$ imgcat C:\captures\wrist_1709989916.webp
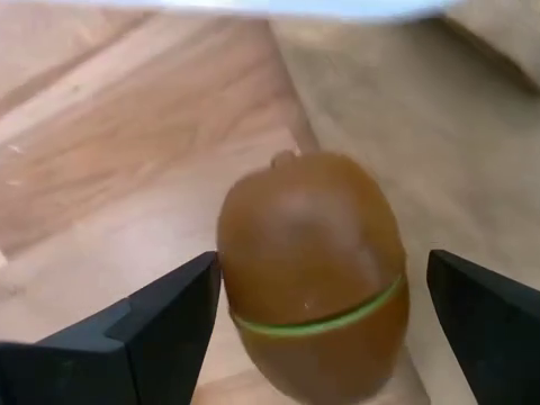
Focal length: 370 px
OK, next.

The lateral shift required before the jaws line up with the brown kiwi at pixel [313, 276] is 0.6 centimetres to the left.
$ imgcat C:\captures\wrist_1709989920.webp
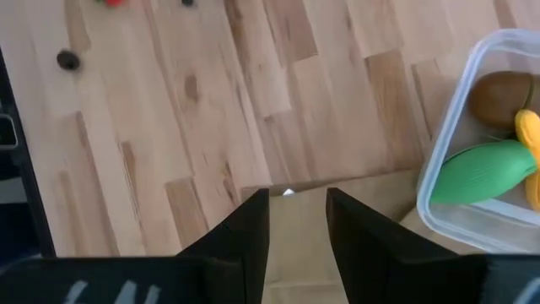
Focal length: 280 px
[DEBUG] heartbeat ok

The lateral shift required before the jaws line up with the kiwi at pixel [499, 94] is 18.1 centimetres to the right.
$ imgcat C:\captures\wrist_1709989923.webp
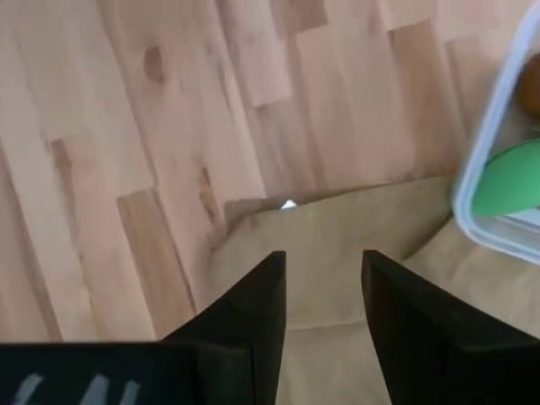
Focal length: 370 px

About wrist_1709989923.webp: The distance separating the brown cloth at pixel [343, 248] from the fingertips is 20.5 centimetres.
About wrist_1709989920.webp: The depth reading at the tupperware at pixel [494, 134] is 26.8 centimetres.
